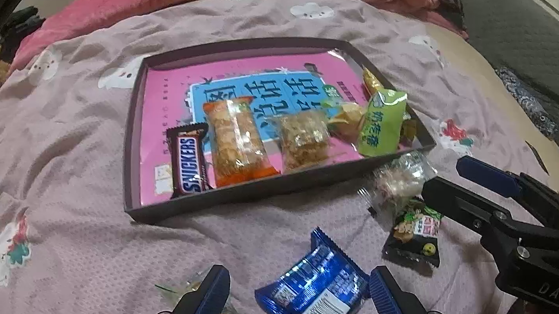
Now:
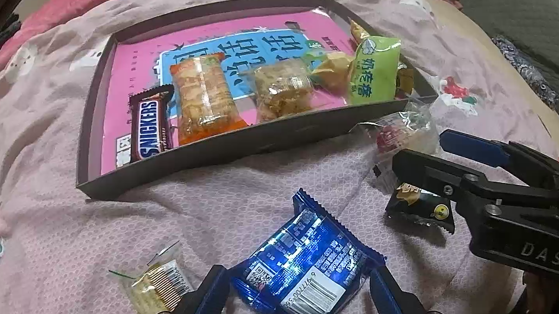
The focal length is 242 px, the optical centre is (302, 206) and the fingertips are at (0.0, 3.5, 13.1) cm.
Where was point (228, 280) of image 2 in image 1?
[256, 295]
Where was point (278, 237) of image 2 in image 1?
[300, 265]
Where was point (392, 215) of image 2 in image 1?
[388, 251]
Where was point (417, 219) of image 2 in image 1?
[409, 255]
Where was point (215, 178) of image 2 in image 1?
[248, 213]
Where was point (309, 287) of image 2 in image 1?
[322, 305]
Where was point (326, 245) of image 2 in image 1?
[337, 273]
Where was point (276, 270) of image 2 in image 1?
[298, 290]
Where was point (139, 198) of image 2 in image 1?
[182, 225]
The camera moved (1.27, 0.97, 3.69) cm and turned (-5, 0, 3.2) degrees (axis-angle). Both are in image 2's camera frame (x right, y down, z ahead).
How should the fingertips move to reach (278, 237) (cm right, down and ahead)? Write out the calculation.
Match in image 1: (300, 265)
Lens distortion: small
With the camera's turn undone = (300, 265) rotated by (5, 0, -3.2) degrees = (303, 243)
Parallax in x = 303 - 278 = 25 px
Pixels from centre = 303 - 302 = 1 px
Depth = (focal length · move right - pixels from centre · move ahead) / parallax = (242 · 1.27 - 1 · 3.69) / 25 = (307.34 - 3.69) / 25 = 303.65 / 25 = 12.1 cm
Right of the camera = (x - centre x) · depth / focal length = (278 - 302) · 12.1 / 242 = -1.2 cm
Down from the camera = (y - centre y) · depth / focal length = (237 - 206) · 12.1 / 242 = 1.5 cm
From the fingertips = (right, down, depth) - fingertips = (-1.2, 1.5, 12.1) - (0.0, 3.5, 13.1) = (-1.2, -2.0, -1.0) cm
If I closed now, would that point be between the fingertips? no
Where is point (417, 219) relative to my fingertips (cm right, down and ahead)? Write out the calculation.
Match in image 1: (409, 255)
Lens distortion: small
With the camera's turn undone = (409, 255) rotated by (5, 0, -3.2) degrees = (410, 227)
Parallax in y = 227 - 219 = 8 px, too small to triangulate
Depth ≈ 15.0 cm
Right of the camera ≈ 7.8 cm
Down from the camera ≈ 0.9 cm
From the fingertips = (right, down, depth) - fingertips = (7.8, 0.9, 15.0) - (0.0, 3.5, 13.1) = (7.8, -2.6, 1.9) cm
If I closed now, would that point be between the fingertips? no
